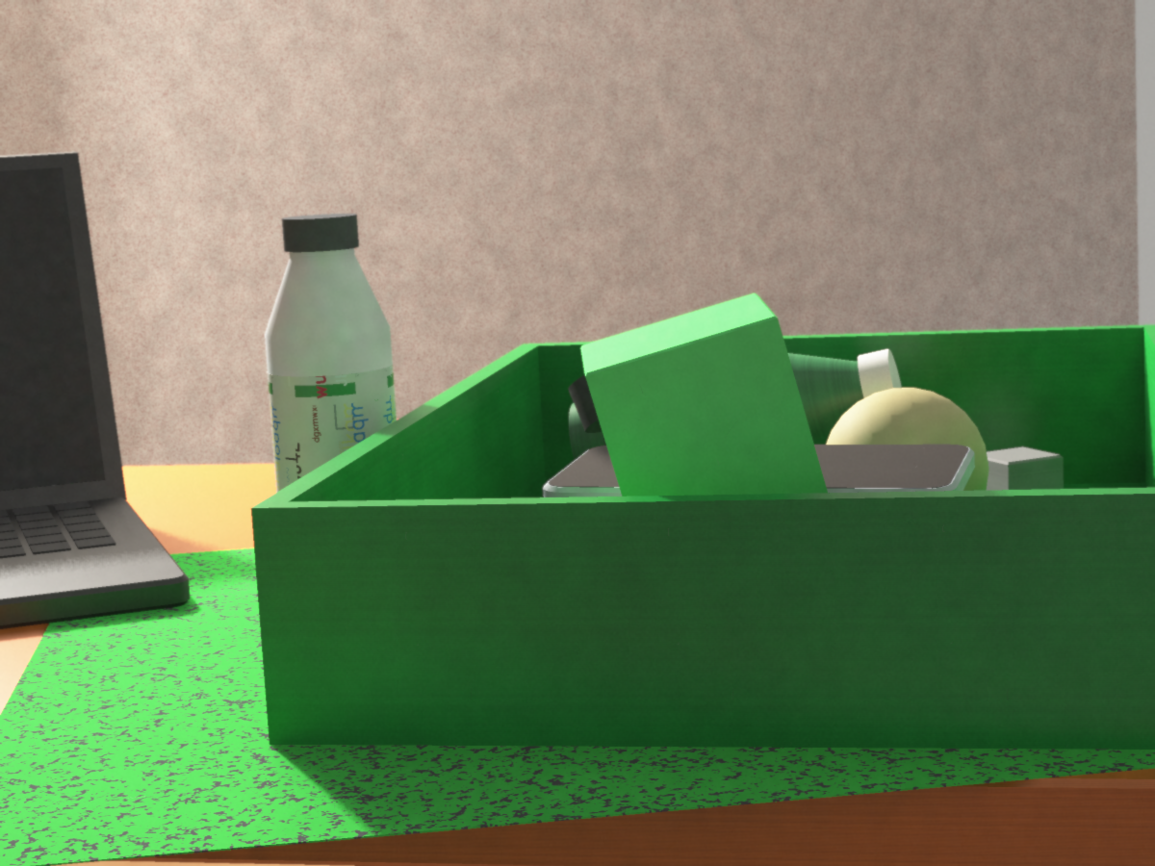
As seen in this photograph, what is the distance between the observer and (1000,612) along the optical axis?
62.3 cm

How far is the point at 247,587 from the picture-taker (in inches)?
35.14

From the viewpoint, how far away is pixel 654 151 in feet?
16.122

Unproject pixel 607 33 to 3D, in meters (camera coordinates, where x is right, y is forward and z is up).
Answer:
(0.067, 4.795, 0.887)

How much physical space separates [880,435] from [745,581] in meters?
0.231

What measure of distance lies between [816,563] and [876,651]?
31 millimetres

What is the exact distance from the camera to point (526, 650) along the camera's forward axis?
25.66 inches

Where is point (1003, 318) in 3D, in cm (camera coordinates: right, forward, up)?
(113.0, 573.9, 30.5)

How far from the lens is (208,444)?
4.248 metres

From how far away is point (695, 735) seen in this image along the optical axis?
64.6cm

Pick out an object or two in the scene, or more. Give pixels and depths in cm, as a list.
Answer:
- cube (704, 405): 66.8 cm

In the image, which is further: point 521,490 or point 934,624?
point 521,490

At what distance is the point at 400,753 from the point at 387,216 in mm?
3865

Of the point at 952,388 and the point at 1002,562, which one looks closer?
the point at 1002,562

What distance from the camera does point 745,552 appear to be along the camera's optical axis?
0.634m

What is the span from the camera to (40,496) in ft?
3.405

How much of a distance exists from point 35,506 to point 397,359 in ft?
11.443

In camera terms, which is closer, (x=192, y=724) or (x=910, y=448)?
(x=192, y=724)
